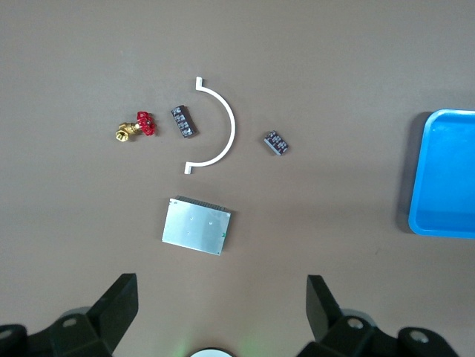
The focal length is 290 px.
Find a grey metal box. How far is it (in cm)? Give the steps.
Position in the image: (197, 224)
Endpoints: (166, 217), (227, 232)
Apparent span = √((227 - 166)² + (232 - 217)²) = 63 px
Actual span ≈ 13.2 cm
Depth = focal length · actual span / apparent span = 290 · 13.2 / 63 = 60.8 cm
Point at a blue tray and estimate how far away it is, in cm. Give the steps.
Position in the image: (442, 204)
Endpoints: (441, 110), (441, 236)
Apparent span = 236 - 110 = 126 px
Actual span ≈ 26.1 cm
Depth = focal length · actual span / apparent span = 290 · 26.1 / 126 = 60.1 cm
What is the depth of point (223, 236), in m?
0.61
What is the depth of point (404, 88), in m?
0.59
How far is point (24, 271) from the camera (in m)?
0.67
